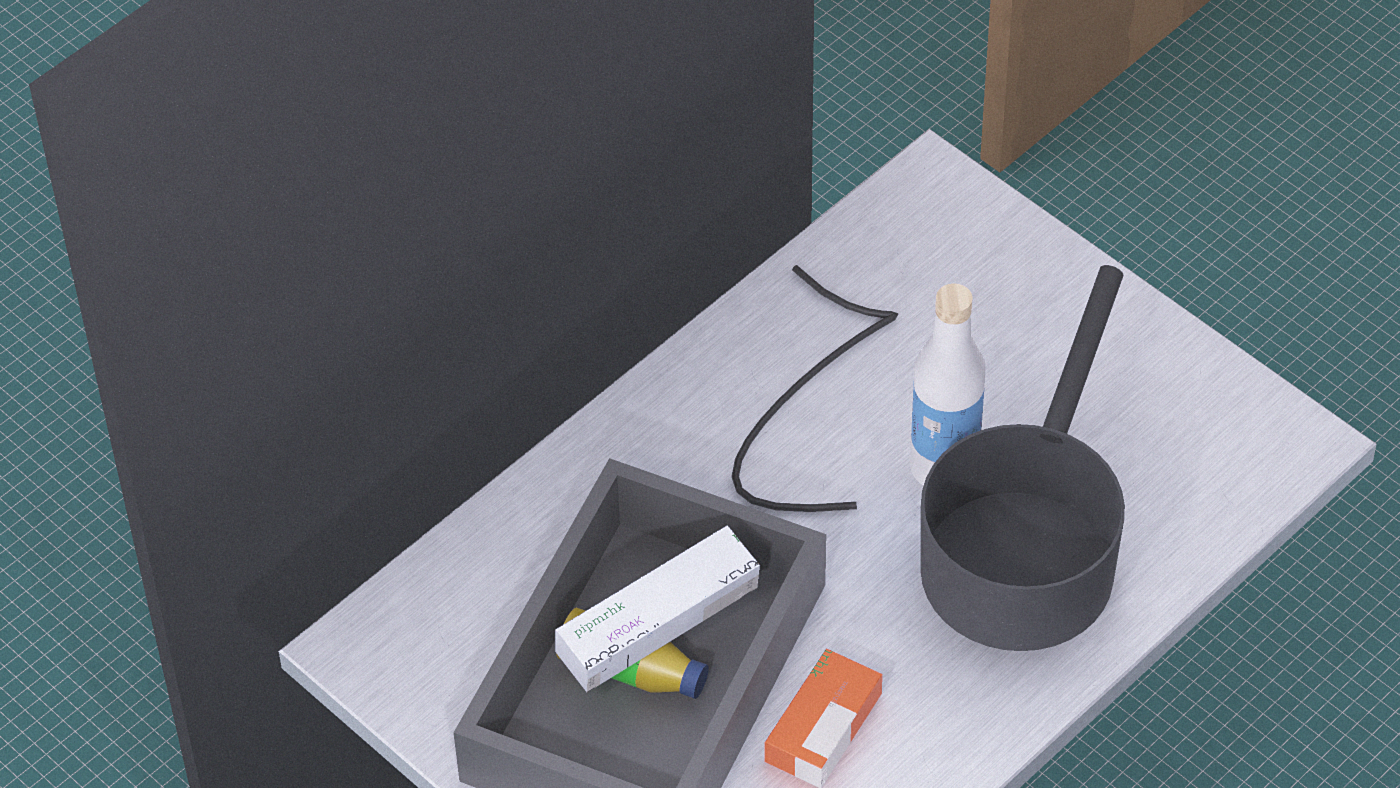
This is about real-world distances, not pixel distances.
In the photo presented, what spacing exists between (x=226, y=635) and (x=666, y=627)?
1.727 feet

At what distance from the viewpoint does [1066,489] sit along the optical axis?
330.8cm

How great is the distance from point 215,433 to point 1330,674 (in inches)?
54.82

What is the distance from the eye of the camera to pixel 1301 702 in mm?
4097

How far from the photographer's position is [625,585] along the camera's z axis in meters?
3.282

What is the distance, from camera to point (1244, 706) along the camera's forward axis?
161.22 inches

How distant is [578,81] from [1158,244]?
4.144 ft

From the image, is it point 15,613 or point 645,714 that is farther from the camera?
point 15,613

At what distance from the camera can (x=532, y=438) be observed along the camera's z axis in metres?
3.714

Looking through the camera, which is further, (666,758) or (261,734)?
(261,734)

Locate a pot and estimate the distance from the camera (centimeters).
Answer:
(1026, 517), 331.8 centimeters

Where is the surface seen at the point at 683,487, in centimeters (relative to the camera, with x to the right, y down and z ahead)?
(-1.4, 7.9, 325.5)

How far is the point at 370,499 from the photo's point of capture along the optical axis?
11.647ft

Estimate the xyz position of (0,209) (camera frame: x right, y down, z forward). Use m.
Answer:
(-0.825, -0.218, 4.544)

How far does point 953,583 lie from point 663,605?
24.4cm

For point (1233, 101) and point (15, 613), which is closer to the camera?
point (15, 613)

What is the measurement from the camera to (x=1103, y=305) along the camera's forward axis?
3.314 metres

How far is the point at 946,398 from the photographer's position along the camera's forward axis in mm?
3235
